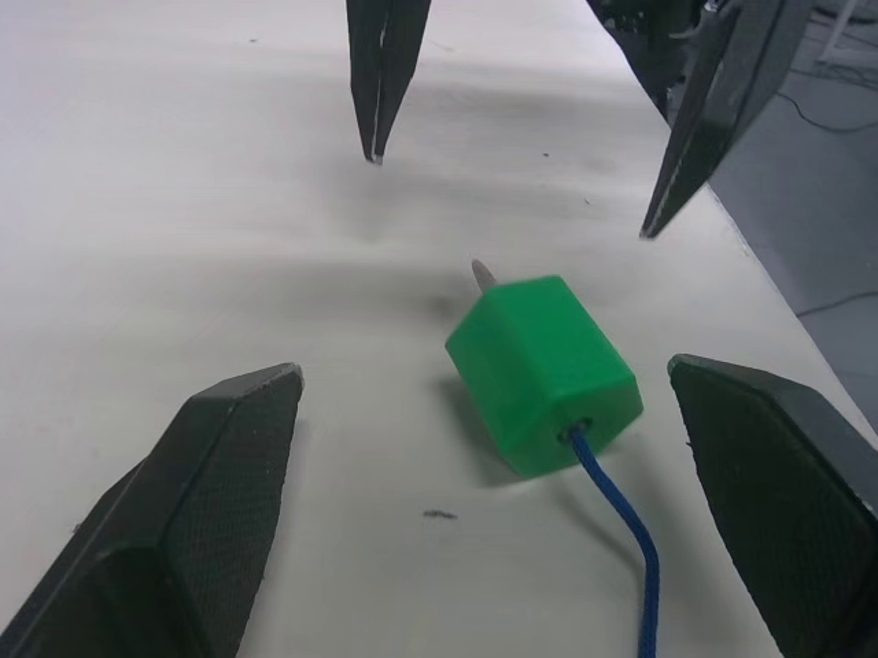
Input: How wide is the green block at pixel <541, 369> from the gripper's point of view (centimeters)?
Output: 2.8 centimeters
